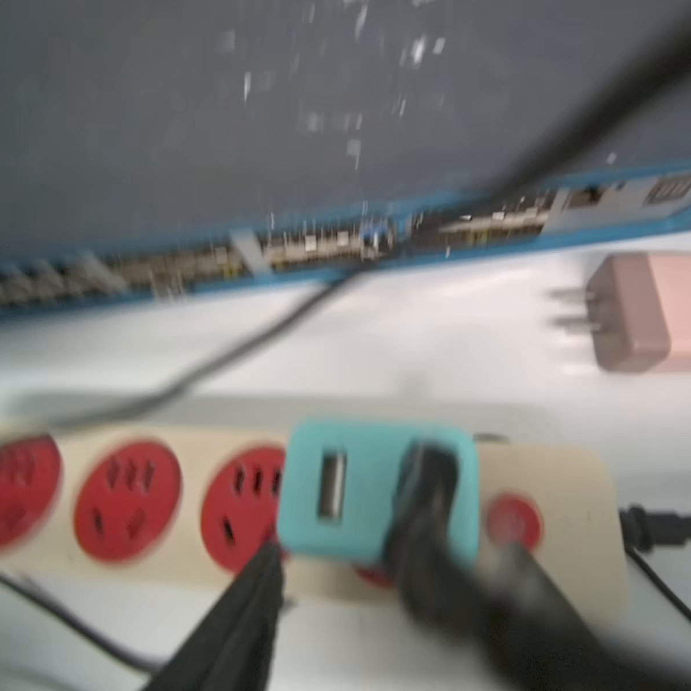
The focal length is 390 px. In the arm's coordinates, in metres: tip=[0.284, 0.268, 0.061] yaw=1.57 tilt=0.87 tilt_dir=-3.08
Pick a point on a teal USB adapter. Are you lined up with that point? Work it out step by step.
Teal USB adapter: at (379, 485)
Where the gripper would land, going straight down: (390, 561)
Error right in the image ≈ -0.001 m
Error up in the image ≈ 0.015 m
Image right, in the arm's axes = (cos(yaw), sin(yaw)) = (cos(1.57), sin(1.57)) = (0.001, 1.000)
Image up, in the arm's axes = (-sin(yaw), cos(yaw)) = (-1.000, 0.001)
Move = error right × image right + error up × image up = -0.001 × (0.001, 1.000) + 0.015 × (-1.000, 0.001) = (-0.015, -0.001) m
Goal = tip + move = (0.284, 0.268) + (-0.015, -0.001) = (0.269, 0.267) m
Length of the move = √((-0.015)² + (-0.001)²) = 0.015 m
Lined up (within 0.02 m)? 0.015 < 0.02, so yes
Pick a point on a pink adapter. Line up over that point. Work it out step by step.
Pink adapter: at (675, 312)
Where the gripper would land, going straight down: (390, 561)
Error right in the image ≈ 0.101 m
Error up in the image ≈ 0.075 m
Image right, in the arm's axes = (cos(yaw), sin(yaw)) = (cos(1.57), sin(1.57)) = (0.001, 1.000)
Image up, in the arm's axes = (-sin(yaw), cos(yaw)) = (-1.000, 0.001)
Move = error right × image right + error up × image up = 0.101 × (0.001, 1.000) + 0.075 × (-1.000, 0.001) = (-0.075, 0.101) m
Goal = tip + move = (0.284, 0.268) + (-0.075, 0.101) = (0.209, 0.369) m
Length of the move = √((-0.075)² + 0.101²) = 0.126 m
Lined up before moving (within 0.02 m)? 0.126 ≥ 0.02, so no
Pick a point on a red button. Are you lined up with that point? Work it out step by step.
Red button: at (511, 522)
Where the gripper would land, going straight down: (390, 561)
Error right in the image ≈ 0.035 m
Error up in the image ≈ 0.009 m
Image right, in the arm's axes = (cos(yaw), sin(yaw)) = (cos(1.57), sin(1.57)) = (0.001, 1.000)
Image up, in the arm's axes = (-sin(yaw), cos(yaw)) = (-1.000, 0.001)
Move = error right × image right + error up × image up = 0.035 × (0.001, 1.000) + 0.009 × (-1.000, 0.001) = (-0.009, 0.035) m
Goal = tip + move = (0.284, 0.268) + (-0.009, 0.035) = (0.275, 0.303) m
Length of the move = √((-0.009)² + 0.035²) = 0.036 m
Lined up (within 0.02 m)? 0.036 ≥ 0.02, so no
